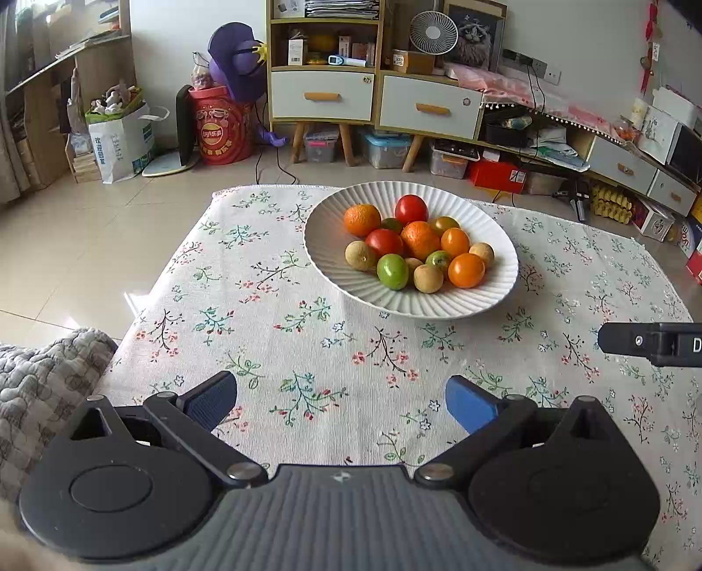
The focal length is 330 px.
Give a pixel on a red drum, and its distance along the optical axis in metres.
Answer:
[222,132], 1.111 metres

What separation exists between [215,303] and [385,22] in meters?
1.082

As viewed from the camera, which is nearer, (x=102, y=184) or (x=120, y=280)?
(x=120, y=280)

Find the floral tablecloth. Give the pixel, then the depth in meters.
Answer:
(272, 308), 0.288 meters

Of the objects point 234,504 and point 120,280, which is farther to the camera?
point 120,280

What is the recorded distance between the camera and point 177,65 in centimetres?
106.1

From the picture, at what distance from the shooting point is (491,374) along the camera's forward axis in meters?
0.246

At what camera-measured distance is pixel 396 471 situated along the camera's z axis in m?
0.061

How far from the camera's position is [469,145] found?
1094 millimetres

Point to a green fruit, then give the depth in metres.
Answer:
(392, 271), 0.271 metres

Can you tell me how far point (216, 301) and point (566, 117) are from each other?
1.356 m

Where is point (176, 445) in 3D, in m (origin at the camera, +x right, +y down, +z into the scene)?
(-0.041, 0.036, 0.069)

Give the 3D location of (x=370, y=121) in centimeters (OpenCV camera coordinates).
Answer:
(10.3, -64.0, 104.0)

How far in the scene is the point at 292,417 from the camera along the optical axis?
8.68 inches

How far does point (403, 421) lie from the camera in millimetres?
220

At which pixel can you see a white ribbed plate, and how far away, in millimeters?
[496, 288], 261 millimeters

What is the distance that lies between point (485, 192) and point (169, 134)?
142.9 centimetres

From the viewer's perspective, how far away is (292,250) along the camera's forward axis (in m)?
0.343

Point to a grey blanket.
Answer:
[40, 382]

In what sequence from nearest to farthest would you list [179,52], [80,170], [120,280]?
[120,280], [179,52], [80,170]

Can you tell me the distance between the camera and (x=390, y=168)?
1214 mm

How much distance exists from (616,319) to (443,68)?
1.137m
